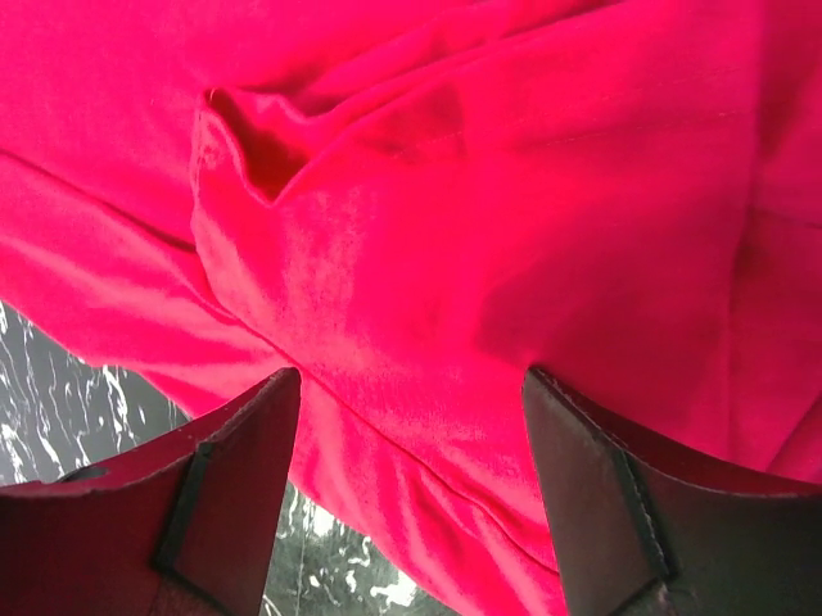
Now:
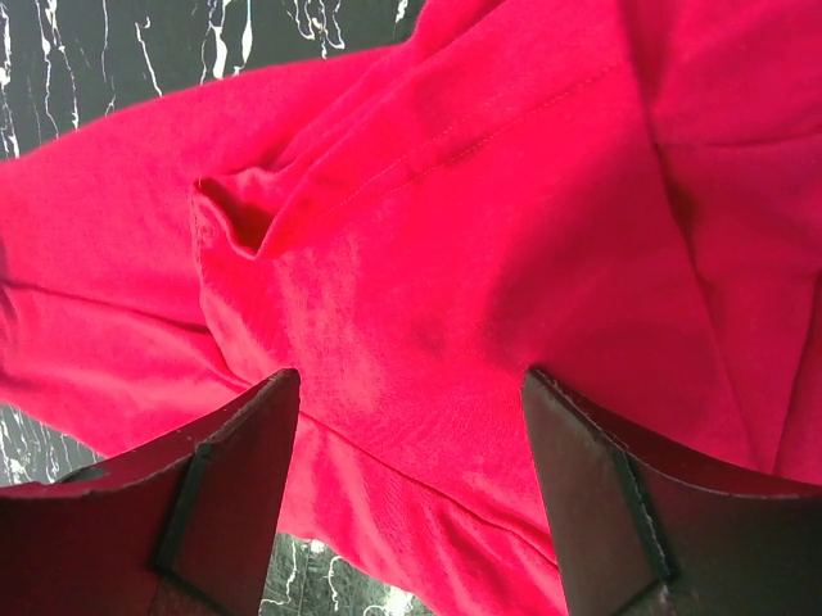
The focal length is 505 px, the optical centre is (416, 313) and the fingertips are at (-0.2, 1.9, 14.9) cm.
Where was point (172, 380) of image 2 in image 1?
[141, 286]
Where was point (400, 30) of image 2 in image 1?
out of view
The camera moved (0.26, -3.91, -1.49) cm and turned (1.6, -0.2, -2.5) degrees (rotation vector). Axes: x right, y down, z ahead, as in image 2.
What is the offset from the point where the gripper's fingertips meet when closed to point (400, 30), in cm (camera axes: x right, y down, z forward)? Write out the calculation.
Same point in image 1: out of view, so can't triangulate
Depth ≈ 14.7 cm
Right of the camera = (x - centre x) × depth / focal length = (400 - 416) × 14.7 / 505 = -0.5 cm
Down from the camera = (y - centre y) × depth / focal length = (30 - 313) × 14.7 / 505 = -8.2 cm
Offset = (right, down, depth) - fingertips = (-0.5, -8.2, 14.7) - (-0.2, 1.9, 14.9) = (-0.3, -10.1, -0.2) cm
Would the fingertips close on that exact spot? no
